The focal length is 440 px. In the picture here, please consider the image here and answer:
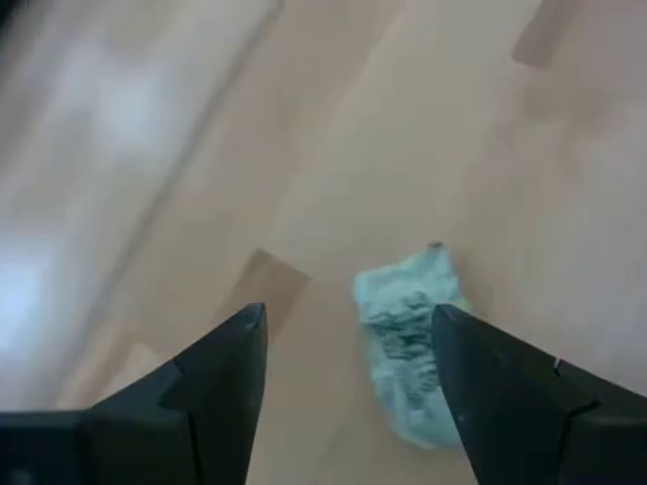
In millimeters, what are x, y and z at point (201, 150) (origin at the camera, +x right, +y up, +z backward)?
(-47, 35, -166)

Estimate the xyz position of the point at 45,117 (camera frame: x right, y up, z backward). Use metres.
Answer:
(-0.125, 0.056, -0.191)

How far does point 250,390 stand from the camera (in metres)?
0.087

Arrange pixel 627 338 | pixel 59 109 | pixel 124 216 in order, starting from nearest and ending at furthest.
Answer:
1. pixel 627 338
2. pixel 124 216
3. pixel 59 109

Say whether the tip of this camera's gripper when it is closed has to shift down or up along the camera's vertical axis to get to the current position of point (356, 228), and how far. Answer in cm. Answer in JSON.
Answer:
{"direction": "up", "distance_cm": 2.5}

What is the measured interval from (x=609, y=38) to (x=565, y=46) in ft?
0.040

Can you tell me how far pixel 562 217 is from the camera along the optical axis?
0.423ft

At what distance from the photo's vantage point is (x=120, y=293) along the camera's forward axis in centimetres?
16.3

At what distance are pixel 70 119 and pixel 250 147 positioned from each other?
90 mm

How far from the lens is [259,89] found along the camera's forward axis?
16.5 centimetres

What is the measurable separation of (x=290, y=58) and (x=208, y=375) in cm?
13.2

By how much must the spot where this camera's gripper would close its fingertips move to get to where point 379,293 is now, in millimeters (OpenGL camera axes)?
(10, 4, -27)

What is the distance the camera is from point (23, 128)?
0.194m

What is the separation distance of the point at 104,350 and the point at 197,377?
114 mm

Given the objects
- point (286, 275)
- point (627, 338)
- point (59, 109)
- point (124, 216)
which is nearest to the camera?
point (627, 338)

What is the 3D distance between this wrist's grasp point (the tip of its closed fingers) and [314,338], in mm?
35

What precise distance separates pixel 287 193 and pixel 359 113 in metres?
0.037

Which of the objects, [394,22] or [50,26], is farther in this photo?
[50,26]

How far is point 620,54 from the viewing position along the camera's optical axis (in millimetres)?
134

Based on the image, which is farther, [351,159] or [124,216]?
[124,216]

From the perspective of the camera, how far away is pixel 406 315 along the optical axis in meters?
0.132

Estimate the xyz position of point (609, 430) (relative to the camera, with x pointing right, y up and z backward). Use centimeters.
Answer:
(3.4, -2.3, -5.3)

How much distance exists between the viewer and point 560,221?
0.423 feet

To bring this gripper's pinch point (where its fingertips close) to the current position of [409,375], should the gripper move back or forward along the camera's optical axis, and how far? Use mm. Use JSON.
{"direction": "forward", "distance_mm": 20}

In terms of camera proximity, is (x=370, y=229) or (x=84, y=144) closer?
(x=370, y=229)

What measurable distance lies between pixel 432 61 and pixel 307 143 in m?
0.050

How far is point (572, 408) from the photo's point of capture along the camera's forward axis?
0.196 feet
